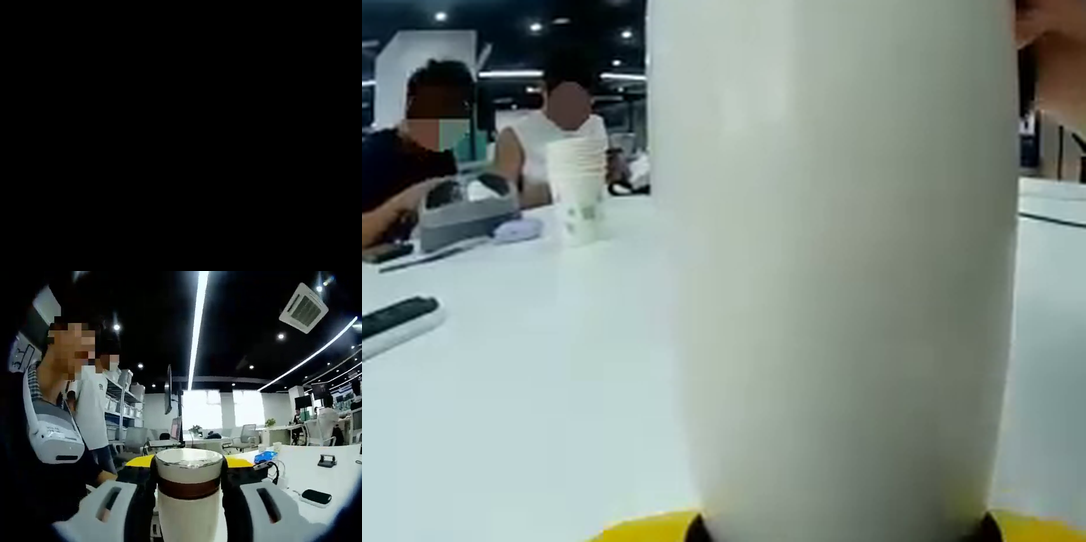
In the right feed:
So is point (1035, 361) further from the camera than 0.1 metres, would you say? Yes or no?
Yes
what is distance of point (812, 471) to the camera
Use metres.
0.071 metres
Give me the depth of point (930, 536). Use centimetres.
7.2 centimetres
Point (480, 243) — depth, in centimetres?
74.3 centimetres
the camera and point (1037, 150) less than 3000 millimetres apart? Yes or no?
No
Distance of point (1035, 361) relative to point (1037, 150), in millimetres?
5474 millimetres
